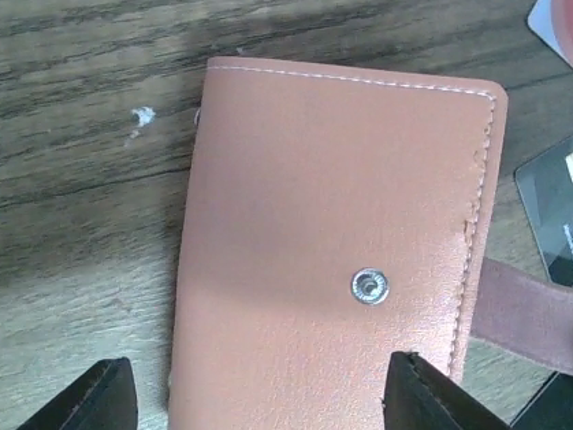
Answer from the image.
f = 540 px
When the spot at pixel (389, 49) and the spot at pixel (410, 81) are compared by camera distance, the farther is the spot at pixel (389, 49).
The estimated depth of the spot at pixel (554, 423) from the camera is 21 cm.
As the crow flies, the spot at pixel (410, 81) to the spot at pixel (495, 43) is 7 cm.
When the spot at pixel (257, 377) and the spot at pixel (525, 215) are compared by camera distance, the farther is the spot at pixel (525, 215).
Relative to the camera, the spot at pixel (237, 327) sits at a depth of 14 cm.
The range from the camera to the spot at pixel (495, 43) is 18 cm.
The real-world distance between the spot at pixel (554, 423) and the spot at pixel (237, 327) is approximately 15 cm.
